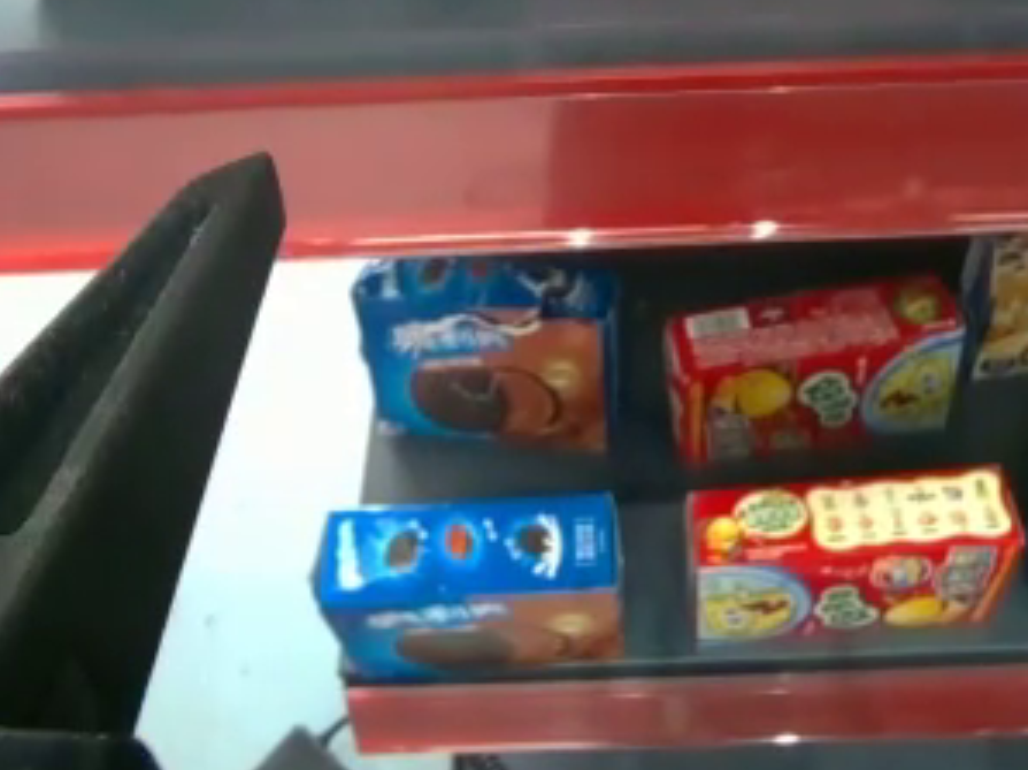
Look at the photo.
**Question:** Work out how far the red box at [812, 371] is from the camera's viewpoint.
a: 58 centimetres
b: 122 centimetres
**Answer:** a: 58 centimetres

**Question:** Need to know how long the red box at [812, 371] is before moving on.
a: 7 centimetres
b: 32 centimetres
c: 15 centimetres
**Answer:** c: 15 centimetres

